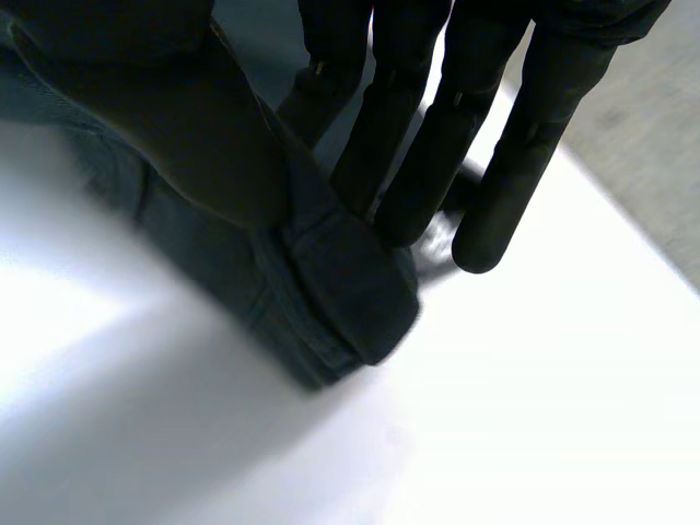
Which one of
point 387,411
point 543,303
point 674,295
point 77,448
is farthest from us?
point 674,295

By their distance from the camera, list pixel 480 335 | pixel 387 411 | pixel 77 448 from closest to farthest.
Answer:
pixel 77 448 < pixel 387 411 < pixel 480 335

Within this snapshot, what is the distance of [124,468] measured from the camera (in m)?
0.155

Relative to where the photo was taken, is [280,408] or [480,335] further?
[480,335]

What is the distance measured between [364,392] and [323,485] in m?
0.051

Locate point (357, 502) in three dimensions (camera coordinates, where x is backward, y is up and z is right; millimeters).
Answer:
(-189, -107, 5)

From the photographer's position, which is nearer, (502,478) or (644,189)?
(502,478)

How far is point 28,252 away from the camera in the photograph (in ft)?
0.589

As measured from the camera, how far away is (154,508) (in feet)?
0.500

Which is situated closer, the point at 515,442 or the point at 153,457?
the point at 153,457

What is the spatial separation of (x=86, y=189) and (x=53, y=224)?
0.074 feet

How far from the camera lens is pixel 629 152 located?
61.1 cm

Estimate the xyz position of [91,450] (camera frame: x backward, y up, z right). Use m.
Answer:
(-0.153, -0.069, -0.091)

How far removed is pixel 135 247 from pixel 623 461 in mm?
341

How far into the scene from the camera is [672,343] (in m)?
0.449

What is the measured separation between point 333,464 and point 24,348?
13.4cm

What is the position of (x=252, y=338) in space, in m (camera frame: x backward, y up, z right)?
(-0.205, -0.038, -0.045)

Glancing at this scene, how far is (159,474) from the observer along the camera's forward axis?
15.8 centimetres

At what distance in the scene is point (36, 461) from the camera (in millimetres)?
144

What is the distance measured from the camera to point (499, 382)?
278 millimetres

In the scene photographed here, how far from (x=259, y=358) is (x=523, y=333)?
209mm

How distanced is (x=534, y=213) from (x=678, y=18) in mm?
351

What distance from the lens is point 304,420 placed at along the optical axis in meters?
0.198
